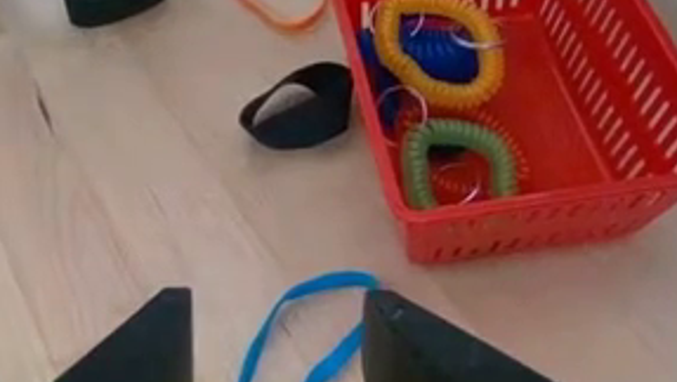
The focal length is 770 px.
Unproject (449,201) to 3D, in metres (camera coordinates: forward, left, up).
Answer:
(0.314, -0.042, -0.004)

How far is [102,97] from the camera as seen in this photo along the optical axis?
13.96 inches

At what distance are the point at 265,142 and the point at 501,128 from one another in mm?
99

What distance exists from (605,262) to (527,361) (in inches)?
2.08

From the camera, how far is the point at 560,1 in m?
0.36

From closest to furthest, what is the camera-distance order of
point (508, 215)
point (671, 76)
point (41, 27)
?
point (508, 215) → point (671, 76) → point (41, 27)

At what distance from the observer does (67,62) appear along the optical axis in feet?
1.21

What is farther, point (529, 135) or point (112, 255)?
point (529, 135)

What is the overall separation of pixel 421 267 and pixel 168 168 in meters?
0.12

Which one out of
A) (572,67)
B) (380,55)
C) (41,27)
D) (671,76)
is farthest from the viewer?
(41,27)

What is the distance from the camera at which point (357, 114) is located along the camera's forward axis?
13.69 inches

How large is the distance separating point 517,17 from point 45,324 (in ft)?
0.84

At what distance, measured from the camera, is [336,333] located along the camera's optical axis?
28.8 centimetres

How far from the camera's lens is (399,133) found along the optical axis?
323mm

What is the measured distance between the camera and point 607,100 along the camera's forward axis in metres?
0.33

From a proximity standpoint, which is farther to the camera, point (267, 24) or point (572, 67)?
point (267, 24)

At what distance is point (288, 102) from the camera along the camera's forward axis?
33.0cm

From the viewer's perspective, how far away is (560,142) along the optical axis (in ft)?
1.11

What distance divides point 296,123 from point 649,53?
0.446ft

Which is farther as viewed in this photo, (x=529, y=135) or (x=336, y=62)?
(x=336, y=62)

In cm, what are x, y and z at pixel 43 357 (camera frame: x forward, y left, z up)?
(27.9, 11.2, -6.4)

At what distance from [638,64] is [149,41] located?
21.8 centimetres

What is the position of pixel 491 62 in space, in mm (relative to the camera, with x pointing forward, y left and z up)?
(320, -60, 52)
